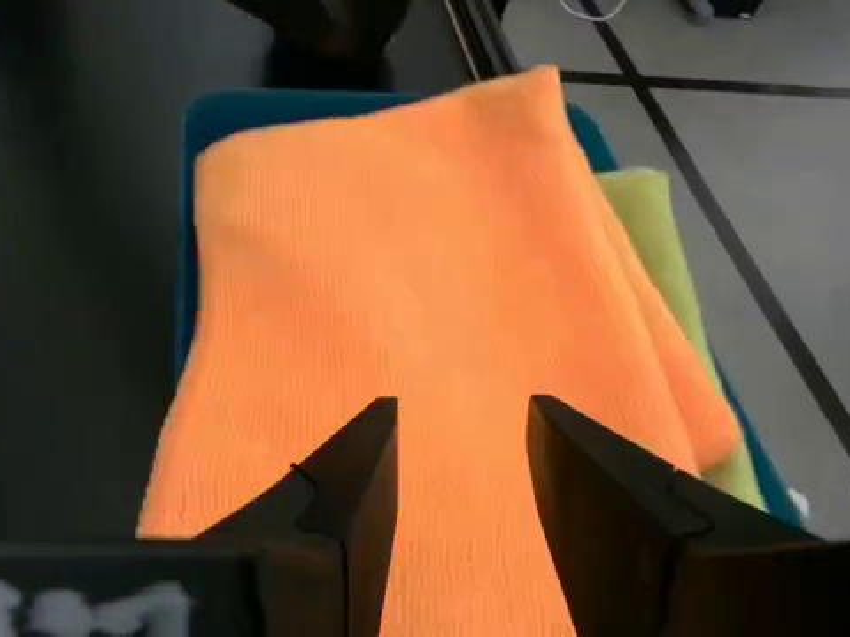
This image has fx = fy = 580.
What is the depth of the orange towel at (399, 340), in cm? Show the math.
Actual size ≈ 15.5 cm
Endpoints: (200, 309), (715, 390)
Size in pixels = sqrt((715 - 200)^2 + (390 - 309)^2) = 521 px
Depth = focal length * actual size / size in pixels = 580 * 15.5 / 521 = 17.3 cm
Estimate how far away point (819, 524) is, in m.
1.23
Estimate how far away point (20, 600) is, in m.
0.04
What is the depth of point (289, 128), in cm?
22.3
